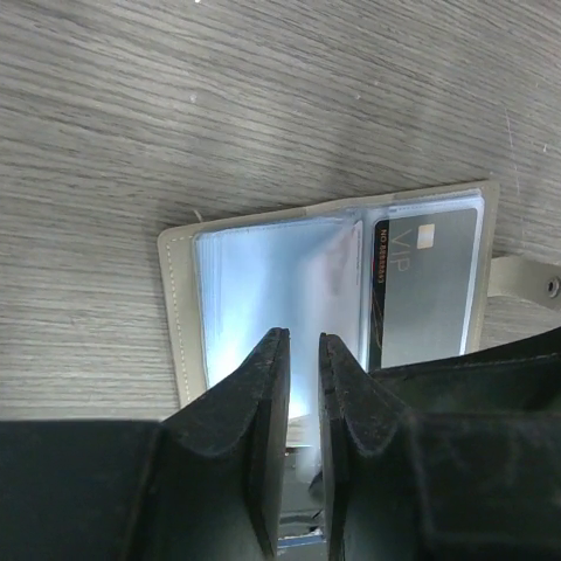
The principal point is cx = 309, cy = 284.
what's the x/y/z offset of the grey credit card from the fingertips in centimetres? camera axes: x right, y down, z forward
(5.5, -3.6, 8.0)
